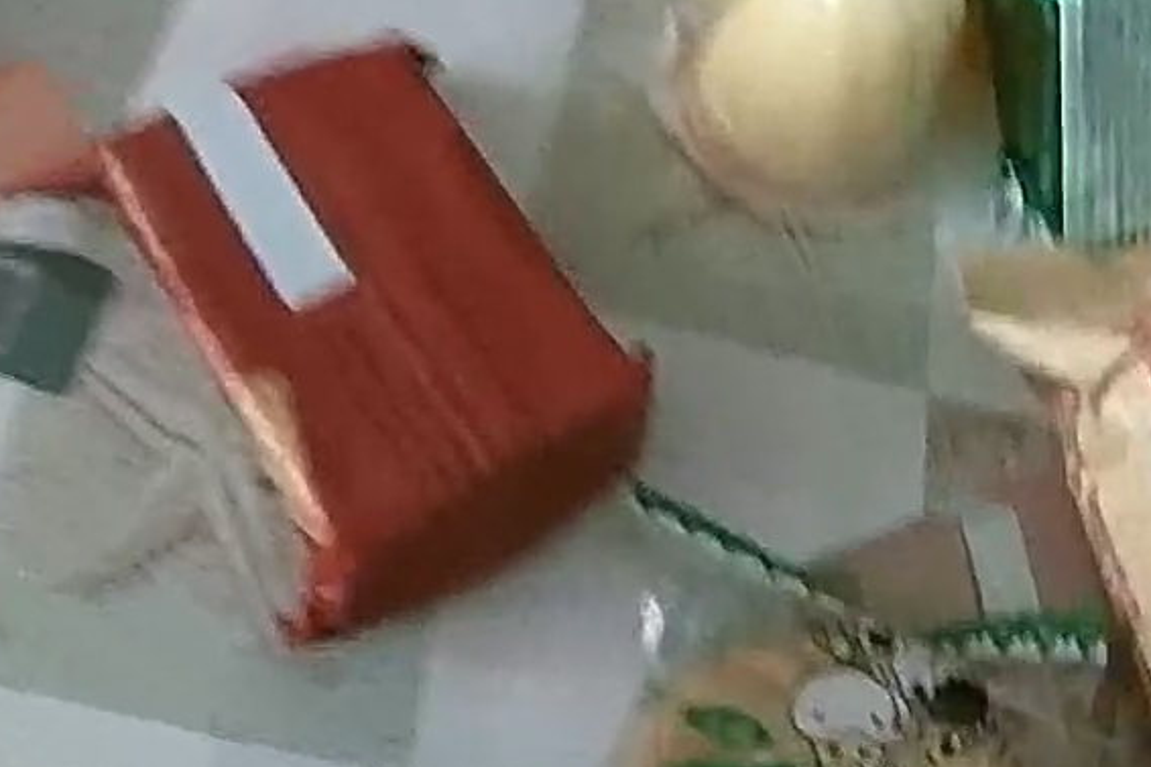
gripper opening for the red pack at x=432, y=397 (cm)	4.0
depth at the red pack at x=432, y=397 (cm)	13.4
